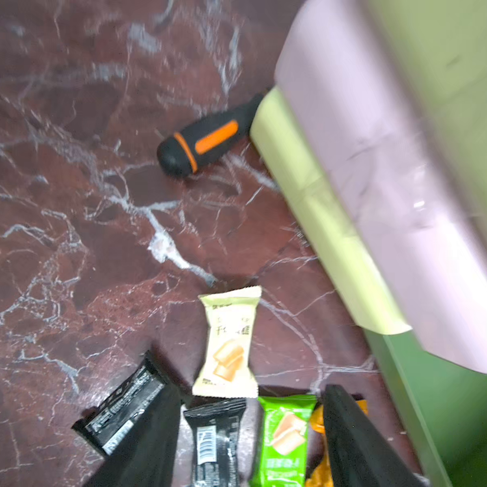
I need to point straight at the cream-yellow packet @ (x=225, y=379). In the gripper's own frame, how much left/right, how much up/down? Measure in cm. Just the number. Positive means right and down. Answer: [-2, 11]
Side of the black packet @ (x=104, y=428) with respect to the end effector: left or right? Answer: left
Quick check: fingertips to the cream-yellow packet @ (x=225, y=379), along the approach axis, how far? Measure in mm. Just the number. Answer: 93
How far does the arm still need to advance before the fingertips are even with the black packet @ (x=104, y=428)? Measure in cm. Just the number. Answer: 6
